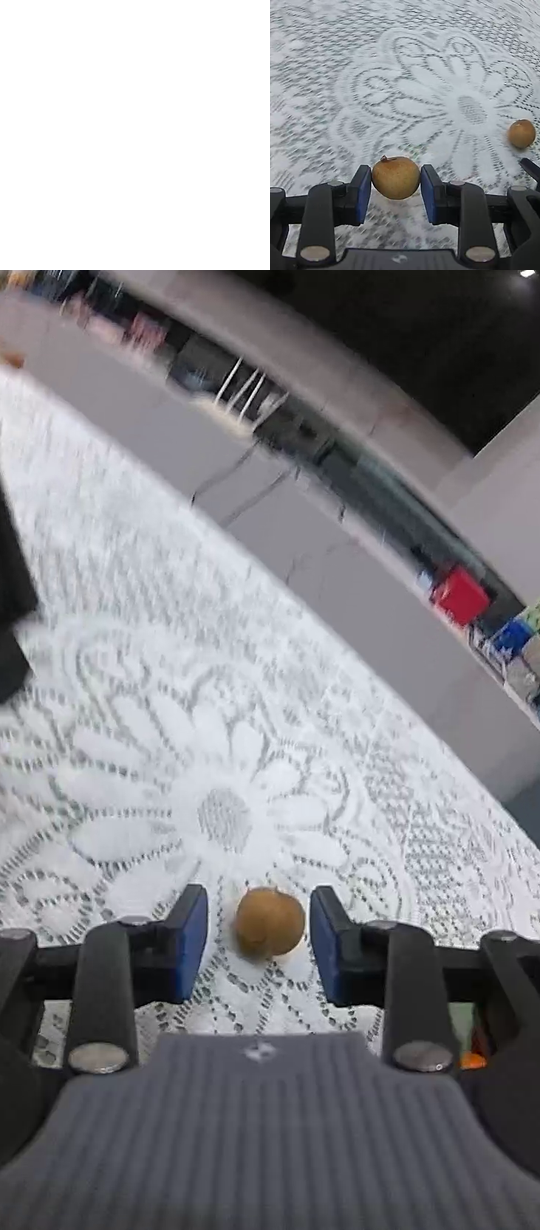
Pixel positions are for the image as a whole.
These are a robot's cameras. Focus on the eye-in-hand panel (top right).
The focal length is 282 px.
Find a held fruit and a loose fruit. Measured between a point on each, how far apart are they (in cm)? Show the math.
Held fruit: pixel (396, 178), depth ≈ 14.2 cm
Loose fruit: pixel (522, 133), depth ≈ 23.4 cm
Difference across the image ≈ 11.2 cm
Depth difference = 23.4 − 14.2 = 9.2 cm
Total distance = √(difference across the image² + depth difference²) = √(11.2² + 9.2²) = 14.5 cm
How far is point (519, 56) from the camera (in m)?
0.347
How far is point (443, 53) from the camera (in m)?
0.309
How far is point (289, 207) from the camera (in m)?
0.091
